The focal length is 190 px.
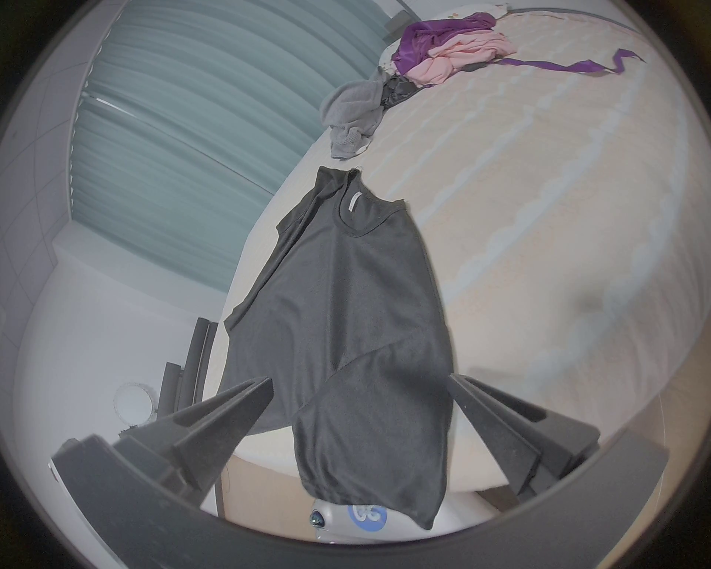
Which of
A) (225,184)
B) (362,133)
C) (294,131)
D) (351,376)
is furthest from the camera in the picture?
(225,184)

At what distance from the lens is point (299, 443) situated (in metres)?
0.153

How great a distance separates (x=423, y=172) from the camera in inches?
7.75

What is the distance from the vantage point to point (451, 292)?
12.9 cm

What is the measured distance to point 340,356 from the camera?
0.572 feet

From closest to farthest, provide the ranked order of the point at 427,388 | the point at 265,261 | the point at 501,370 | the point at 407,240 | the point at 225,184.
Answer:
the point at 501,370, the point at 427,388, the point at 407,240, the point at 265,261, the point at 225,184

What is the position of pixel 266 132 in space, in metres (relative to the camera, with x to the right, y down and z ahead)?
(-0.674, -1.154, 1.145)

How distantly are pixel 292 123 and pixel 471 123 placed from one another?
1.524 m

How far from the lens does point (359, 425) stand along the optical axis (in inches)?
5.09

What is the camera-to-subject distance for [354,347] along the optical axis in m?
0.168

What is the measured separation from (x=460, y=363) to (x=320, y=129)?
167.5 centimetres

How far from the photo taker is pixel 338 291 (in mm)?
217

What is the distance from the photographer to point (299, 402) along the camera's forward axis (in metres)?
0.186

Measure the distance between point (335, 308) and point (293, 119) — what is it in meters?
1.601

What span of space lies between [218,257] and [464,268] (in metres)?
2.496

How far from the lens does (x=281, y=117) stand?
1.087m

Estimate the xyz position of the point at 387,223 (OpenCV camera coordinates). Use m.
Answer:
(0.035, -0.067, 0.204)

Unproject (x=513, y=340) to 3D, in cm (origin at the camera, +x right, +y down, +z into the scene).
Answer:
(8.9, 3.2, 8.7)

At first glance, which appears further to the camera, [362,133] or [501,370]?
[362,133]

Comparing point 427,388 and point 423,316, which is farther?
point 423,316

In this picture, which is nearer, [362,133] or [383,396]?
[383,396]

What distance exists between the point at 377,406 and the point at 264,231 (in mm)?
875

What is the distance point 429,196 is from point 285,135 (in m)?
1.578
